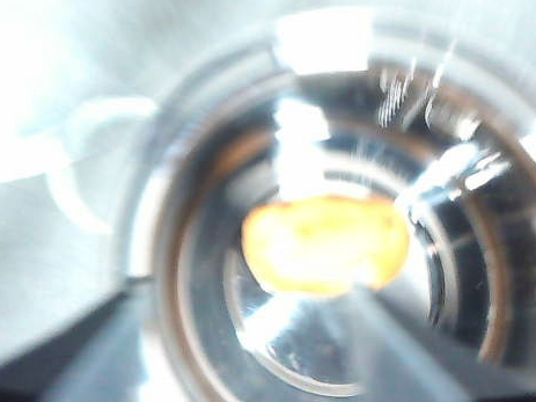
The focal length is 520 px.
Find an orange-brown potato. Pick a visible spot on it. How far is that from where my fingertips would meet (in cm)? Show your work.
Where the fingertips would meet: pixel (255, 287), depth: about 13.4 cm
Orange-brown potato: pixel (317, 246), depth: about 26.3 cm
Ahead = object depth - fingertip depth = 26.3 - 13.4 = 12.9 cm
Right of the fingertips: about 3.1 cm
Down from the fingertips: about 0.4 cm
Total distance = sqrt(ahead^2 + right^2 + down^2) = sqrt(12.9^2 + 3.1^2 + 0.4^2) = 13.3 cm
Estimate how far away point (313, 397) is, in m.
0.304
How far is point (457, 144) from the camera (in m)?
0.298
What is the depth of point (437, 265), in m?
0.328
